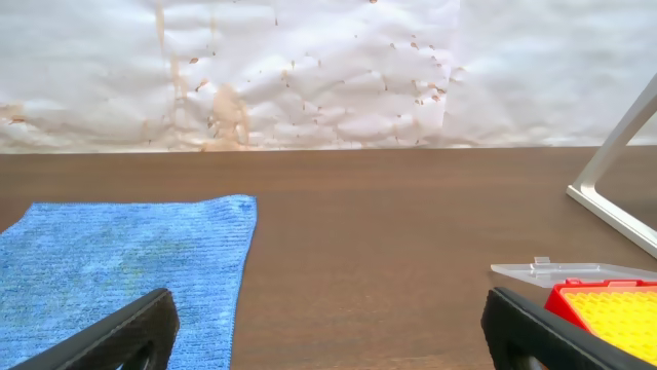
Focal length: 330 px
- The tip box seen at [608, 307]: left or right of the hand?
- right
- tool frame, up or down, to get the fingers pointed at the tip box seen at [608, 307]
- down
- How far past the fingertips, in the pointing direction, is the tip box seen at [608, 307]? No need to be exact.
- 5 in
